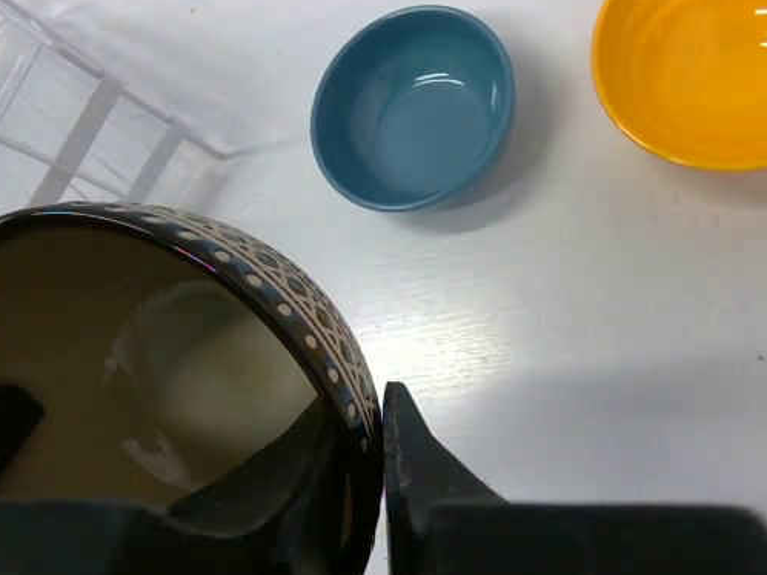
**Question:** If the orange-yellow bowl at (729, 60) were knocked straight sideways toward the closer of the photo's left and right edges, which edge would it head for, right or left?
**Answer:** right

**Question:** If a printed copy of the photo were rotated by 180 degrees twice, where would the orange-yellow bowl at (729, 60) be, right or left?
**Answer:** right

